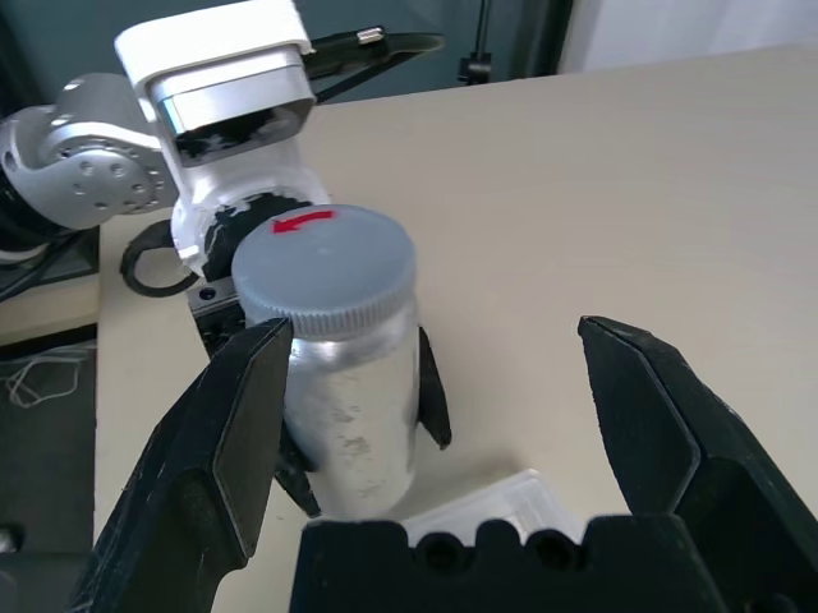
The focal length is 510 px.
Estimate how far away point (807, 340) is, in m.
0.425
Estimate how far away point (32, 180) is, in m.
0.233
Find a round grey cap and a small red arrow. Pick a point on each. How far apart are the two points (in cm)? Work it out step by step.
Round grey cap: pixel (330, 267), depth ≈ 14.0 cm
Small red arrow: pixel (283, 226), depth ≈ 15.3 cm
Gap in the image plane ≈ 2.1 cm
Depth gap = 15.3 − 14.0 = 1.3 cm
Distance = √(gap in the image plane² + depth gap²) = √(2.1² + 1.3²) = 2.5 cm
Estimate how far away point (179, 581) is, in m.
0.072
